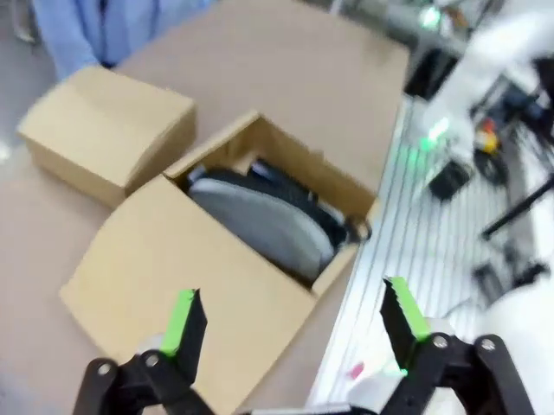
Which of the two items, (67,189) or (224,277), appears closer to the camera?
(224,277)

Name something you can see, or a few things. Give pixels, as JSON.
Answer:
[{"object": "open brown cardboard box", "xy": [286, 169]}]

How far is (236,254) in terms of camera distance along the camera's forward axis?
0.339 metres

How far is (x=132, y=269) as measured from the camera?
315 millimetres

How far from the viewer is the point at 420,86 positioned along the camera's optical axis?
2.119 meters

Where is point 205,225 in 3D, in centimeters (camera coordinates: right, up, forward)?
(-8.1, -1.5, 34.9)

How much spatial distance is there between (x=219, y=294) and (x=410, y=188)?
24.00 inches

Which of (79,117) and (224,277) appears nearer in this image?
(224,277)

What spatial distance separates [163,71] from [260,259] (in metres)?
0.494

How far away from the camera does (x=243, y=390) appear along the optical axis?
0.271 metres

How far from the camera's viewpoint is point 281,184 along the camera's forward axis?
1.454ft

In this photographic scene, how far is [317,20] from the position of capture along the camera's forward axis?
2.790 feet

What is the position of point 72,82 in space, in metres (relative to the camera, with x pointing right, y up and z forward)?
(-0.347, 0.220, 0.422)

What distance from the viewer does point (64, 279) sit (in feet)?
1.183

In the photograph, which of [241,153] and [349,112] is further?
[349,112]

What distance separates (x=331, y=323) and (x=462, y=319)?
0.394 m

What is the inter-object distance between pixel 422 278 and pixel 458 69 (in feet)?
1.827

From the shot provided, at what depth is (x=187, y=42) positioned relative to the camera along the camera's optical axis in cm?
66.7
